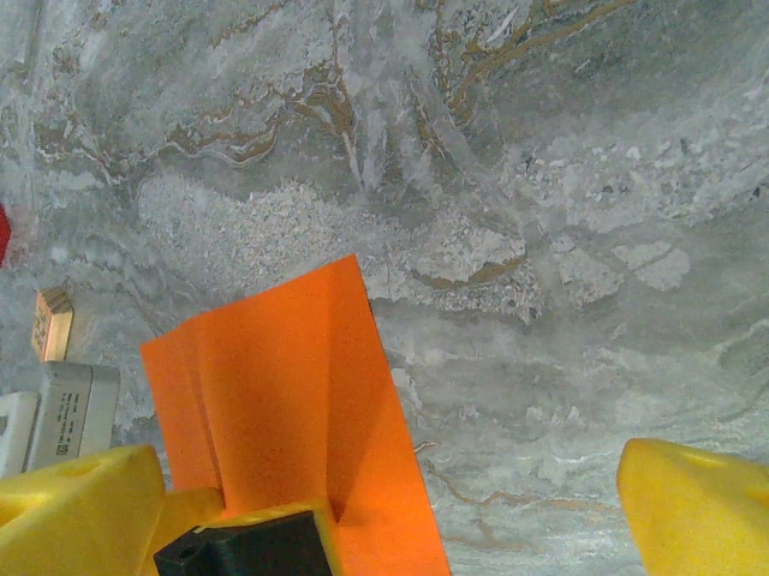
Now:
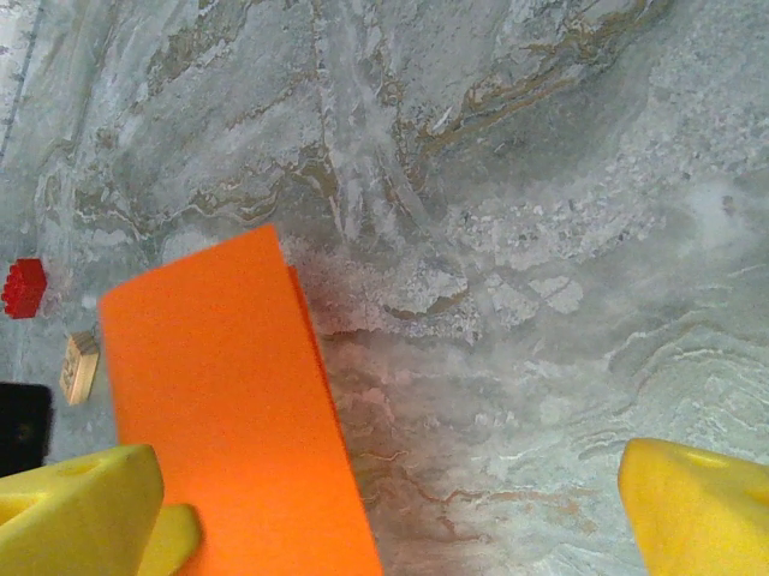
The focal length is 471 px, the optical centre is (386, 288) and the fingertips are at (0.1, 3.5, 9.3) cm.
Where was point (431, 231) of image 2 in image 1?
[479, 178]
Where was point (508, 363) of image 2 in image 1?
[576, 348]
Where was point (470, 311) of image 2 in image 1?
[527, 282]
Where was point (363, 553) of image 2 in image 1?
out of view
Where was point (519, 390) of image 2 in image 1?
[589, 382]
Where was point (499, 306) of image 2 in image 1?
[567, 277]
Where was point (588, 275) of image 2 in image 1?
[700, 242]
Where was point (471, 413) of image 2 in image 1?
[522, 405]
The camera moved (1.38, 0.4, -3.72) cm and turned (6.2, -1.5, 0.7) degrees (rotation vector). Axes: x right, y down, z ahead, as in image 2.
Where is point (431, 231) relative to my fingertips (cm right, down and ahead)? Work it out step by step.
In image 1: (479, 178)
Lens distortion: small
Without the rotation = (479, 178) rotated by (-6.2, 1.5, -0.7) degrees = (489, 229)
Disparity in x = 489 - 431 = 58 px
Pixels from centre = 489 - 386 = 103 px
Depth = (focal length * move right - pixels from centre * move ahead) / disparity = (471 * 1.38 - 103 * (-3.72)) / 58 = (649.98 - (-383.16)) / 58 = 1033.14 / 58 = 17.8 cm
Right of the camera = (x - centre x) * depth / focal length = (431 - 386) * 17.8 / 471 = 1.7 cm
Down from the camera = (y - centre y) * depth / focal length = (231 - 288) * 17.8 / 471 = -2.2 cm
Offset = (right, down, depth) - fingertips = (1.7, -2.2, 17.8) - (0.1, 3.5, 9.3) = (1.6, -5.7, 8.5) cm
Would the fingertips close on that exact spot? no
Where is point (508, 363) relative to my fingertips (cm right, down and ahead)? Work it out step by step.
In image 1: (576, 348)
Lens distortion: small
Without the rotation = (576, 348) rotated by (-6.2, 1.5, -0.7) degrees = (596, 399)
Disparity in x = 596 - 508 = 88 px
Pixels from centre = 596 - 386 = 210 px
Depth = (focal length * move right - pixels from centre * move ahead) / disparity = (471 * 1.38 - 210 * (-3.72)) / 88 = (649.98 - (-781.2)) / 88 = 1431.18 / 88 = 16.3 cm
Right of the camera = (x - centre x) * depth / focal length = (508 - 386) * 16.3 / 471 = 4.2 cm
Down from the camera = (y - centre y) * depth / focal length = (363 - 288) * 16.3 / 471 = 2.6 cm
Offset = (right, down, depth) - fingertips = (4.2, 2.6, 16.3) - (0.1, 3.5, 9.3) = (4.1, -0.9, 7.0) cm
Would the fingertips close on that exact spot? no
